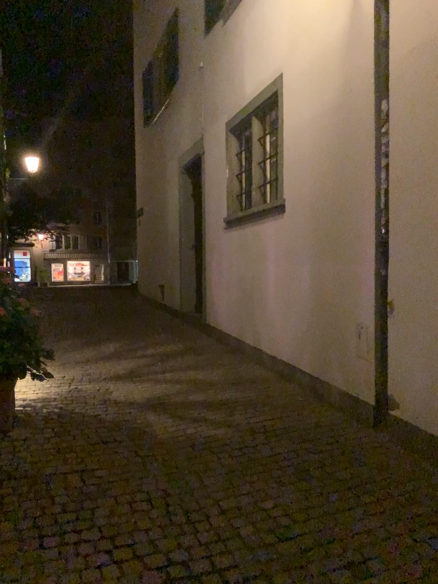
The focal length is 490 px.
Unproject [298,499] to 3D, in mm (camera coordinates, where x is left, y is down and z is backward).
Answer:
(-458, 1214, -2760)

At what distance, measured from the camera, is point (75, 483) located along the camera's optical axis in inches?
116

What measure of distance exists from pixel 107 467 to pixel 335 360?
214cm

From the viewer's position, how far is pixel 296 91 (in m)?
4.84

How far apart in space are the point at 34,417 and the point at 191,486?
1685 mm

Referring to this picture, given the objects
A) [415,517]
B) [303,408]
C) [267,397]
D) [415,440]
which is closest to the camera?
[415,517]

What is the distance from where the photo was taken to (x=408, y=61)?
324cm

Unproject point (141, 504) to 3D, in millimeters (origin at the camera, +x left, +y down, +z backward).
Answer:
(429, 1225, -2727)

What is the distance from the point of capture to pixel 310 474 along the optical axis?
304 cm

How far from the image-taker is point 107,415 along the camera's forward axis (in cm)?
411

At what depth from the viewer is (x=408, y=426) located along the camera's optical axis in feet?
11.1

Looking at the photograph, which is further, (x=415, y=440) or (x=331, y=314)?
(x=331, y=314)

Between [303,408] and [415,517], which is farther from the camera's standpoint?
[303,408]

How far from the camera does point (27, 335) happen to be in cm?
391

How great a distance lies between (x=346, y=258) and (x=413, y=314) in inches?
35.2

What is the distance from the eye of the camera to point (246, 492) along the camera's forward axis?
2.85 meters

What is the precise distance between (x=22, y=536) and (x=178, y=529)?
763mm

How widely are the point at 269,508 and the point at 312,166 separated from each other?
3.06 metres

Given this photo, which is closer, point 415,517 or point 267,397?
point 415,517

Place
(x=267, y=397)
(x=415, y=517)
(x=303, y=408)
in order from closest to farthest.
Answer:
(x=415, y=517), (x=303, y=408), (x=267, y=397)

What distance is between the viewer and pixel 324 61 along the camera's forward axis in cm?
432

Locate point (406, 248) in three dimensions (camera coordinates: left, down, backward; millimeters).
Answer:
(-1313, -258, -3398)

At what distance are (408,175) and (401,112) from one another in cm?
44
